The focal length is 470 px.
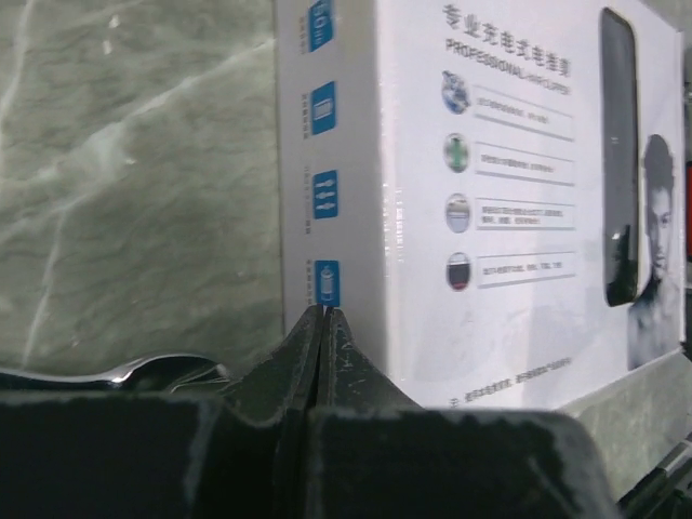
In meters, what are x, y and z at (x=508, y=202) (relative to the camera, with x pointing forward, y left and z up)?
(0.176, -0.062, 0.021)

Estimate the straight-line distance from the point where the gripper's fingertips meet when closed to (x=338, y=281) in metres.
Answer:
0.012

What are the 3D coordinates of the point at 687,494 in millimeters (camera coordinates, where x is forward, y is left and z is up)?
(455, -338, -233)

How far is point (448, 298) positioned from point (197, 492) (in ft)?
0.423

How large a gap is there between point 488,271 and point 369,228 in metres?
0.053

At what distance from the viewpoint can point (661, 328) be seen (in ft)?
0.911

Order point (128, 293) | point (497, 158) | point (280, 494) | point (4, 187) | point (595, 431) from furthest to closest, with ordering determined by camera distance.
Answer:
point (595, 431)
point (497, 158)
point (128, 293)
point (4, 187)
point (280, 494)

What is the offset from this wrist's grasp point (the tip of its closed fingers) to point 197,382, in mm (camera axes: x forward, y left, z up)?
(10, 45, -24)

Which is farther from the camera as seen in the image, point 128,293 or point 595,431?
point 595,431

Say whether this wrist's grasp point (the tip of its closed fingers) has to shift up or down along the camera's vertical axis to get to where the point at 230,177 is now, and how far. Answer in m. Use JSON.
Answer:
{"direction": "up", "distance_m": 0.048}

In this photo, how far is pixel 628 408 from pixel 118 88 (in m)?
0.450

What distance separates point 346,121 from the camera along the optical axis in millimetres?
147

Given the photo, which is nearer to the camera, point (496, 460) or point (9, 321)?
point (496, 460)

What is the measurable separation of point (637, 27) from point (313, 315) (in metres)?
0.255

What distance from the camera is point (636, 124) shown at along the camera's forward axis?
253mm

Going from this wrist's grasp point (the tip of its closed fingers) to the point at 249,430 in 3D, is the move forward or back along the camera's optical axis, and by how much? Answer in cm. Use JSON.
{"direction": "back", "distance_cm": 10.8}

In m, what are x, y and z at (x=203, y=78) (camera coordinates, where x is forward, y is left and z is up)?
(0.166, 0.051, 0.064)

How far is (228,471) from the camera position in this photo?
0.133 ft

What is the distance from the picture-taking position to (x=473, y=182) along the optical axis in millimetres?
162

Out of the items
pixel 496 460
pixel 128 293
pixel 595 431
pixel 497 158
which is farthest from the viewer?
pixel 595 431

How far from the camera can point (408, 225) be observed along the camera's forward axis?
0.467ft

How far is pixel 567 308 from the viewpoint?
0.673 feet

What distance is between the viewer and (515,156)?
0.588 feet

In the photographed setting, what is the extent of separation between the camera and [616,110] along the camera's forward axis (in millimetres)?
238

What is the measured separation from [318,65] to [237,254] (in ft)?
0.239

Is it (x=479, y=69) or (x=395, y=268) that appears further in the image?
(x=479, y=69)

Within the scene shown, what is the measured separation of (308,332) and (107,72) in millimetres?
106
